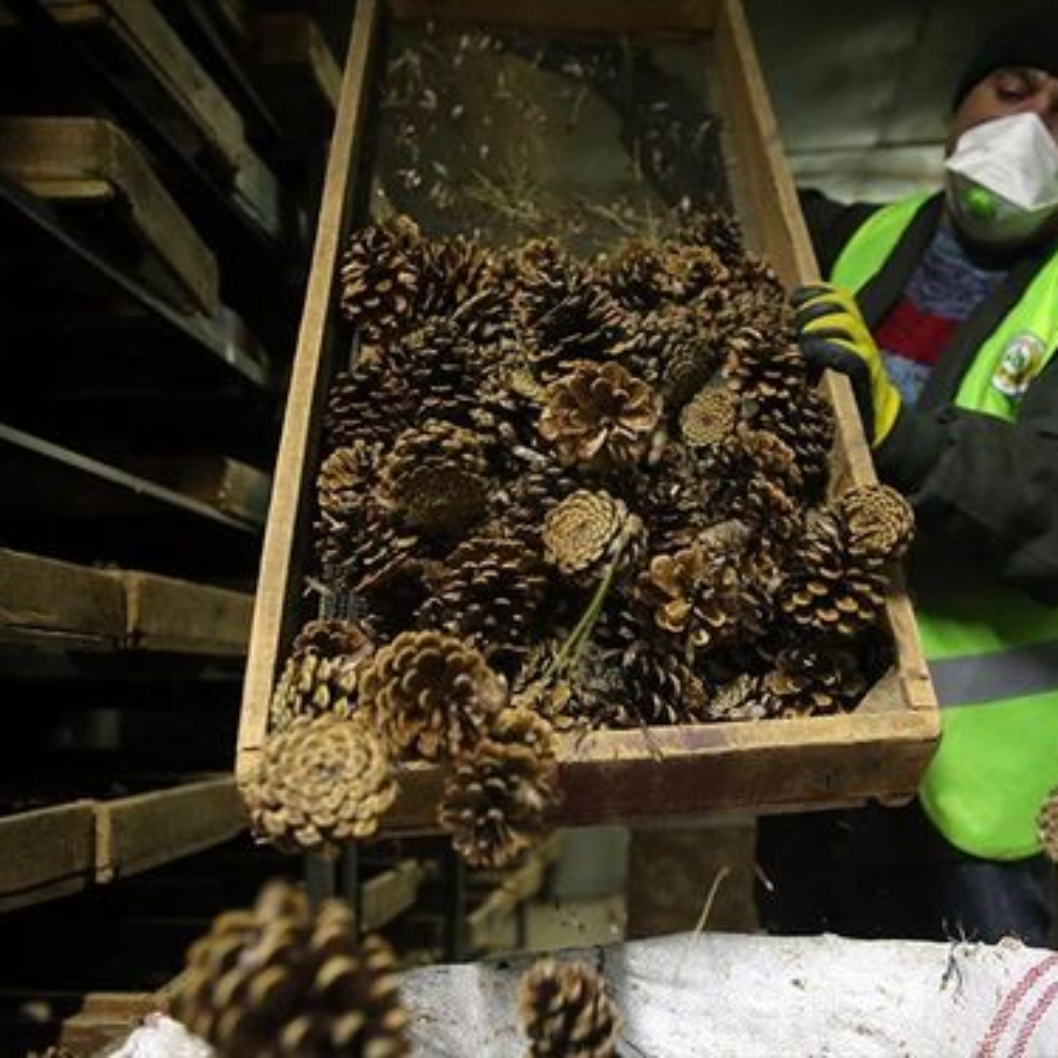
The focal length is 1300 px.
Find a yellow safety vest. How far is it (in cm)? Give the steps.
Position in the image: (991, 627)
Edges: (929, 193), (1014, 859)
Span in the image = √((1014 − 929)² + (859 − 193)²) = 671 px
Actual span ≈ 62.8 cm
Distance = focal length × actual span / span in the image = 1300 × 62.8 / 671 = 121.7 cm
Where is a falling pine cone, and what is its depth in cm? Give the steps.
Position in the image: (320, 785)
Edges: (249, 819), (385, 754)
Span in the image = √((385 − 249)² + (819 − 754)²) = 151 px
Actual span ≈ 8.6 cm
Distance = focal length × actual span / span in the image = 1300 × 8.6 / 151 = 74.0 cm
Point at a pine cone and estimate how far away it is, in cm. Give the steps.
Position in the image: (503, 791)
Edges: (475, 864), (531, 712)
Span in the image = √((531 − 475)² + (864 − 712)²) = 162 px
Actual span ≈ 9.6 cm
Distance = focal length × actual span / span in the image = 1300 × 9.6 / 162 = 77.0 cm
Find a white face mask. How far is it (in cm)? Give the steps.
Position in the image: (1005, 179)
Edges: (969, 235), (1042, 122)
Span in the image = √((1042 − 969)² + (235 − 122)²) = 135 px
Actual span ≈ 13.7 cm
Distance = focal length × actual span / span in the image = 1300 × 13.7 / 135 = 131.9 cm
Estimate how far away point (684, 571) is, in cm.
92.1
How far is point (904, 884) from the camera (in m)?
1.27
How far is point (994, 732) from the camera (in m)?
1.21
